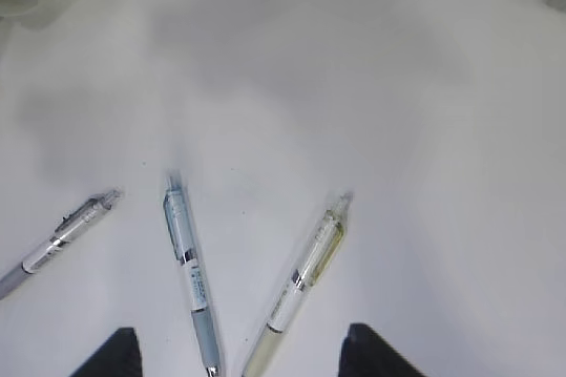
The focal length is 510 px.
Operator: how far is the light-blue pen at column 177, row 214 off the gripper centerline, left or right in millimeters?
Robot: Left by 35 millimeters.
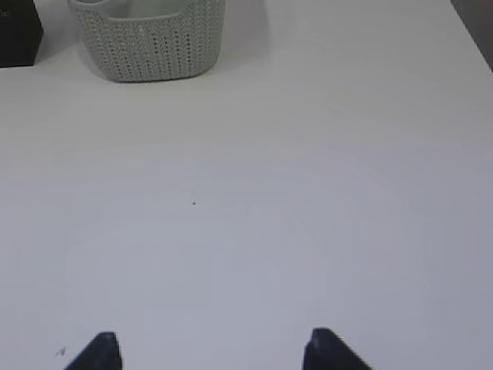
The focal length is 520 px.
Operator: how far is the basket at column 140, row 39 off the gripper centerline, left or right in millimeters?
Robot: Left by 56 millimeters.
